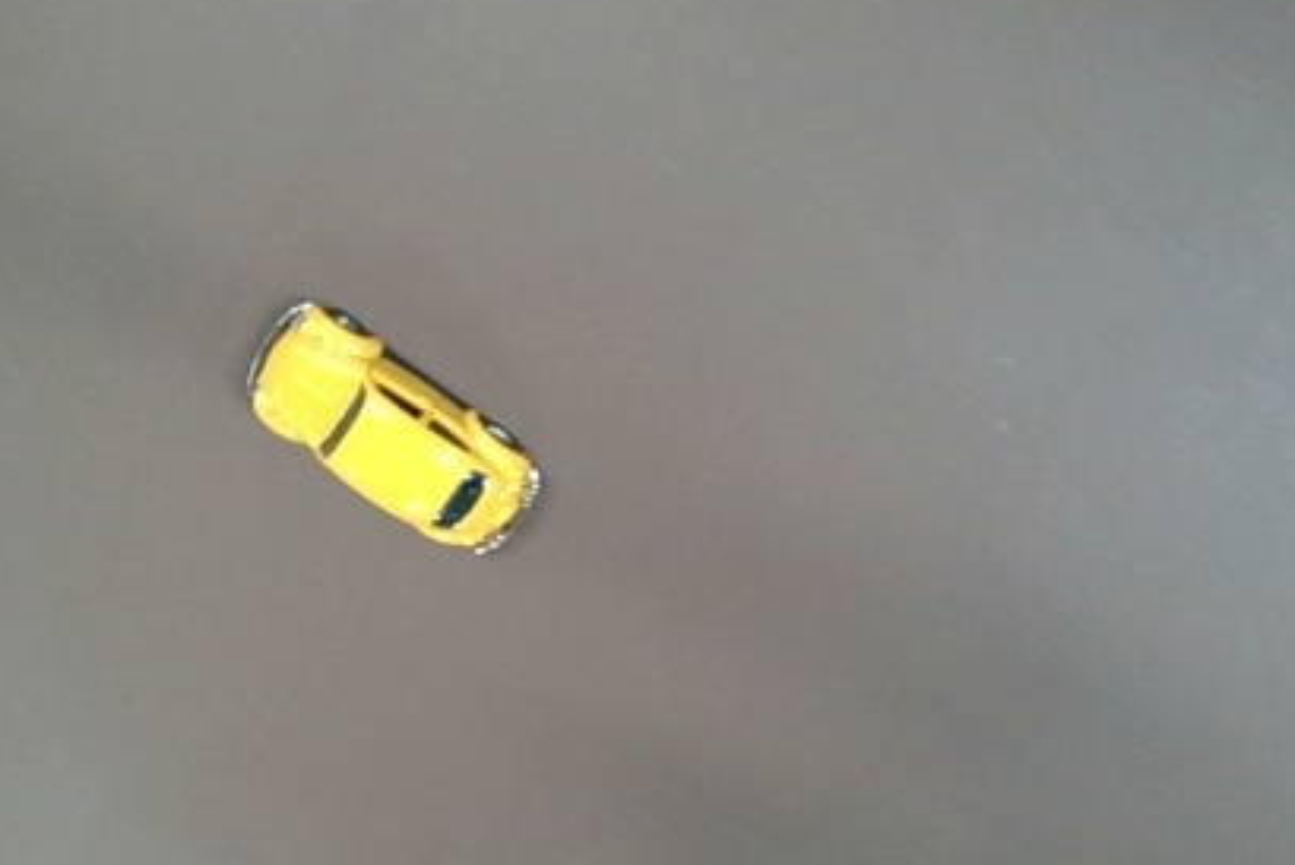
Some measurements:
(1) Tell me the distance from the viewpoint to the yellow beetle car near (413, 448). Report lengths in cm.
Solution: Roughly 42.6 centimetres from the viewpoint.
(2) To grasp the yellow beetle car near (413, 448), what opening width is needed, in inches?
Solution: Looks like 1.9 inches.
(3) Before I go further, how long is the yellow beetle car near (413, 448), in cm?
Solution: About 11.1 centimetres.
